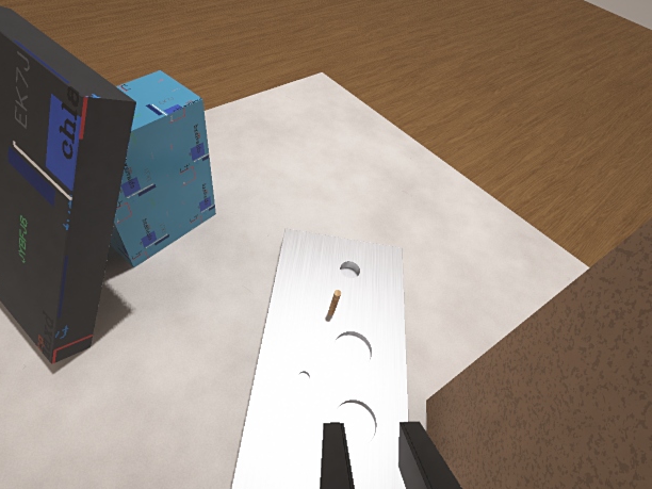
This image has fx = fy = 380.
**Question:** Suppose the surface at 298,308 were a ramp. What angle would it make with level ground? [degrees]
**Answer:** 0

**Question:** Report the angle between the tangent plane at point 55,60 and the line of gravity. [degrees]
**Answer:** 63

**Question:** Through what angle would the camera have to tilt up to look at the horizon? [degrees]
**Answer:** 51

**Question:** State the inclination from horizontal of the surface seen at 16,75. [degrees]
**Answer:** 63

